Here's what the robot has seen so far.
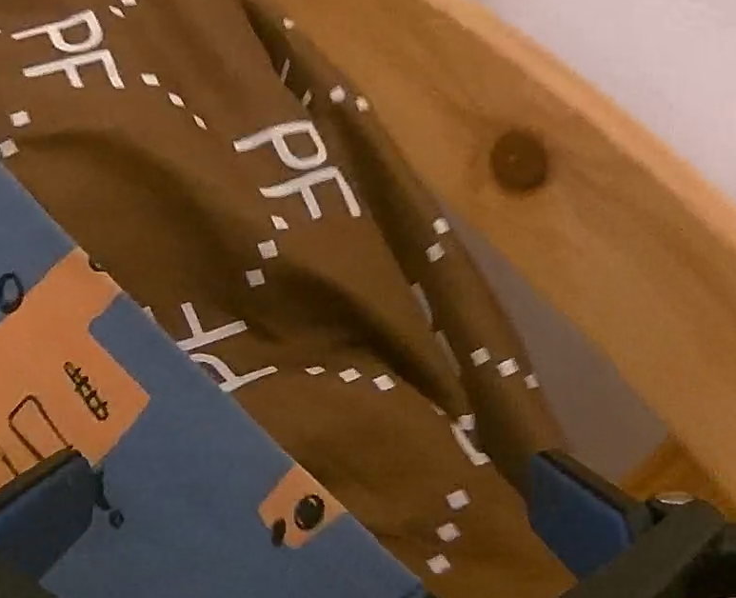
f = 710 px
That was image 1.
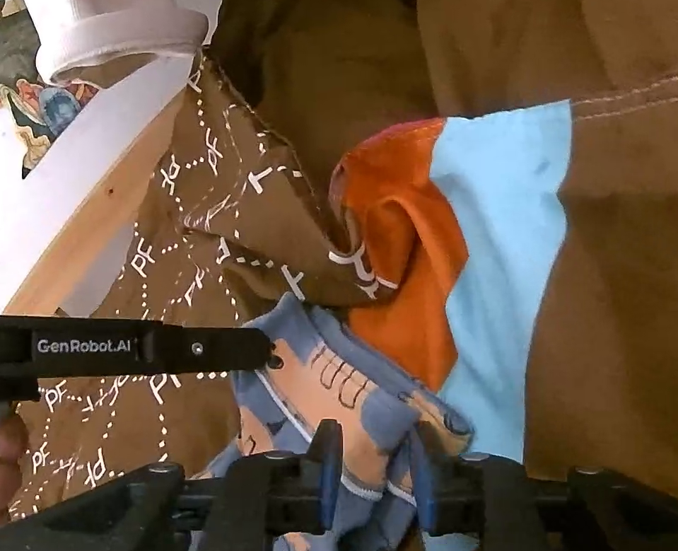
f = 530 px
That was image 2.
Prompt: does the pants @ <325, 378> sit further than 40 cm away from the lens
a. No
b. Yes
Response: a

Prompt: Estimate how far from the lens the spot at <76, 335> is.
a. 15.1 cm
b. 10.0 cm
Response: a

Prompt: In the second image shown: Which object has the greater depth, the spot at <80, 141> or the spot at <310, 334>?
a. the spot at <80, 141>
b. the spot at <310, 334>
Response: a

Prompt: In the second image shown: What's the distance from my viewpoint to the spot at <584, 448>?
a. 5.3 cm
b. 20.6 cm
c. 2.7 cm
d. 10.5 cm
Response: d

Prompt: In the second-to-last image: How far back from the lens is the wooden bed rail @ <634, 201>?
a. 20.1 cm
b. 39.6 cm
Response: a

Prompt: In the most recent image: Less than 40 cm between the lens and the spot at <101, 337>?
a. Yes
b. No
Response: a

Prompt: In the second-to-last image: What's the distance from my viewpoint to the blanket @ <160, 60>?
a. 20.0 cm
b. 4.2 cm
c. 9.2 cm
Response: a

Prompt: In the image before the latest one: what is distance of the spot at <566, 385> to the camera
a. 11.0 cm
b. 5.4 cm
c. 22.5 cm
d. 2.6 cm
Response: c

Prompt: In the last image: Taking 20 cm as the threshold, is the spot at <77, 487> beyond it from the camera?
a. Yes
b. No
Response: a

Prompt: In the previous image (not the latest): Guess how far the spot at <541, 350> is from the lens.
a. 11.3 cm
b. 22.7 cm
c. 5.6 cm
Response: b

